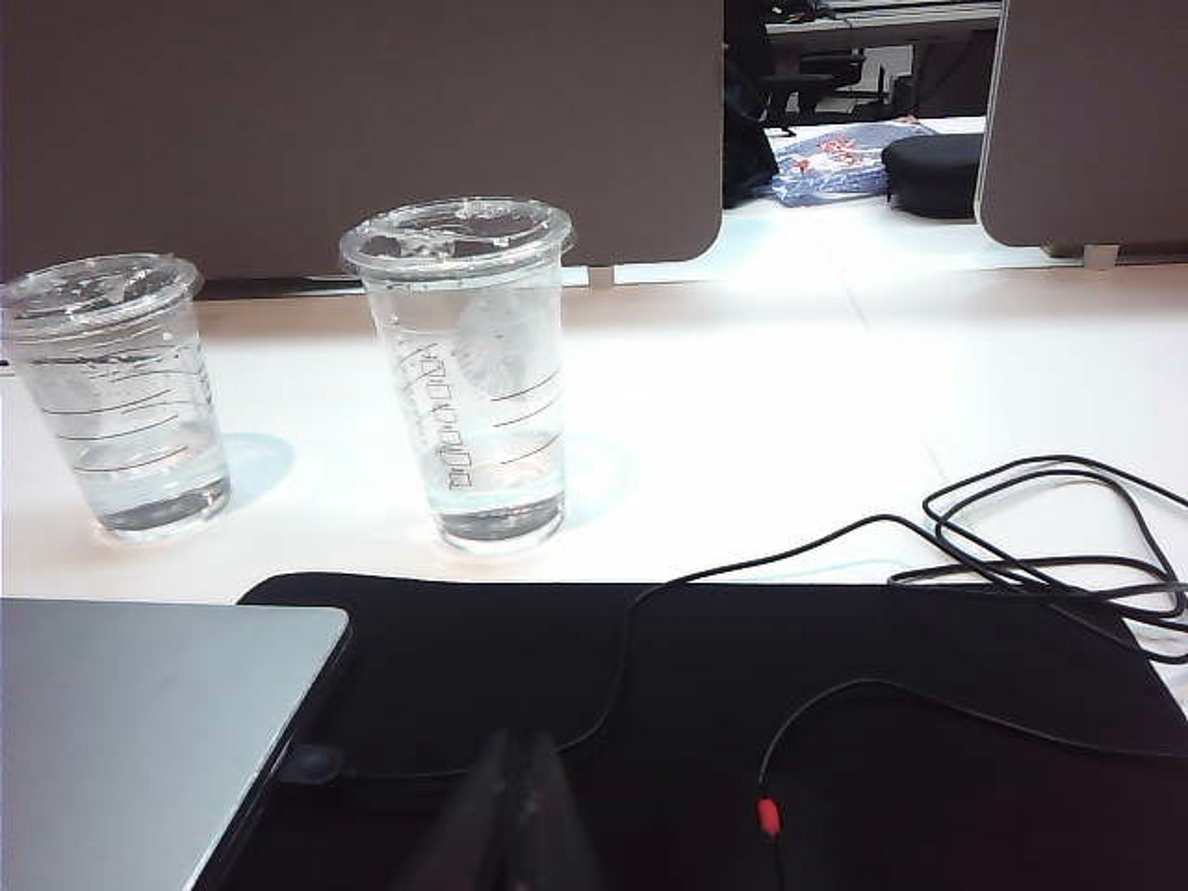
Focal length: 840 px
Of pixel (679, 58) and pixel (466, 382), pixel (679, 58) is higher.
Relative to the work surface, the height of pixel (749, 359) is 0 inches.
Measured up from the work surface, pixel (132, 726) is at 1 inch.
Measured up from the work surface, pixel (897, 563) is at 0 inches.
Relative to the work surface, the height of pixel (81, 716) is 1 inch.
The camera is 9 inches above the work surface.
